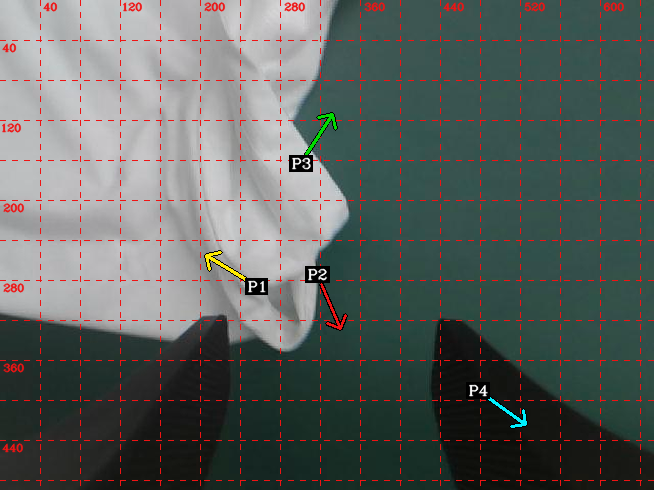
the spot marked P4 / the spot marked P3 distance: 21 centimeters.
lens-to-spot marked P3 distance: 27 centimeters.
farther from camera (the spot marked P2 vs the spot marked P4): The spot marked P2.
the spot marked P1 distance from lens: 27 centimeters.
